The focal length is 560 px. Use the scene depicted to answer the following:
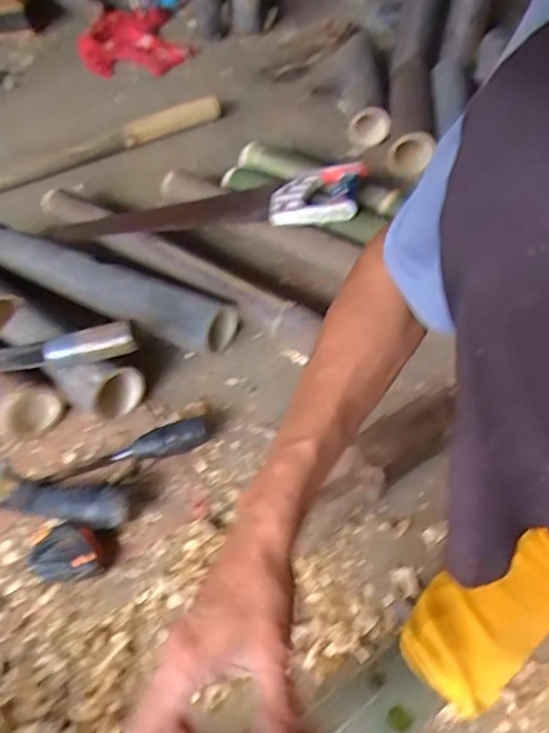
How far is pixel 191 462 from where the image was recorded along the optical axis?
66.4cm

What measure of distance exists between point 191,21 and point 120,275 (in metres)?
0.949

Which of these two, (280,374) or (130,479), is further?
(280,374)

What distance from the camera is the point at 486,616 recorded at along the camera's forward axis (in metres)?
0.435

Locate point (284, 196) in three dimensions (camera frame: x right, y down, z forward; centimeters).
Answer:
(1.5, -24.7, 82.0)

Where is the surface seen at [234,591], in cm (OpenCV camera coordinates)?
(-2.1, 12.0, 30.1)

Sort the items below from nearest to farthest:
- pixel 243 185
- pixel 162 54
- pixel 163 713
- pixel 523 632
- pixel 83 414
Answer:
pixel 163 713
pixel 523 632
pixel 83 414
pixel 243 185
pixel 162 54

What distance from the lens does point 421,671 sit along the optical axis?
1.439 feet

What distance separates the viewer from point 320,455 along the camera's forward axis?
13.41 inches

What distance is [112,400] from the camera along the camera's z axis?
0.684 m

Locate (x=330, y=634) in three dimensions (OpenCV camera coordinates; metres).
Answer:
(0.053, 0.253, 0.533)

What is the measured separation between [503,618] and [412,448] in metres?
0.198

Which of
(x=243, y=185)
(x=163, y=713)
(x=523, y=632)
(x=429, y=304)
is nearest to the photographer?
(x=163, y=713)

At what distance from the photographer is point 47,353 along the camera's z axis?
0.659m

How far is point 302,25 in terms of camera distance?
4.237ft

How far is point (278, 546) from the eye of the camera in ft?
1.031

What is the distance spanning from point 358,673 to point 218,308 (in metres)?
0.444

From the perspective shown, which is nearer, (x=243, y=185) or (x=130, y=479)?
(x=130, y=479)

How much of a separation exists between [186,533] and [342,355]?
1.123ft

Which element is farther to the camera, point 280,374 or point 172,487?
point 280,374

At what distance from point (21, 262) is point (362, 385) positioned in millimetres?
679

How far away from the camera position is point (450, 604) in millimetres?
459

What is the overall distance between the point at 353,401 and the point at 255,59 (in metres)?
1.126
